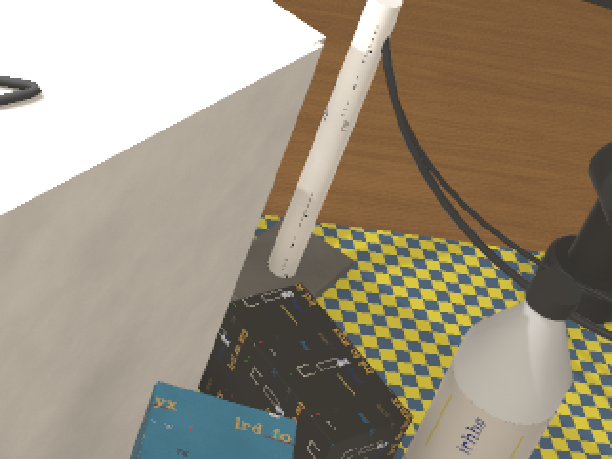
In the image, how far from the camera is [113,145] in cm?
66.3

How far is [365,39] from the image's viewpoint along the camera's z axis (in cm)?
101.7

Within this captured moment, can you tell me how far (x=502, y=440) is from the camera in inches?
37.64

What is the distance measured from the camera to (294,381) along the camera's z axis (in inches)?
38.61

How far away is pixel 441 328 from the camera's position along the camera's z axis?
1.182m

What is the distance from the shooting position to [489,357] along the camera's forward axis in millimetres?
937

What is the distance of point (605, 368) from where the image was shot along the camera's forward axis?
1.204 metres

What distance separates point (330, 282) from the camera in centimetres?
116.9

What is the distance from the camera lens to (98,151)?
0.657 m
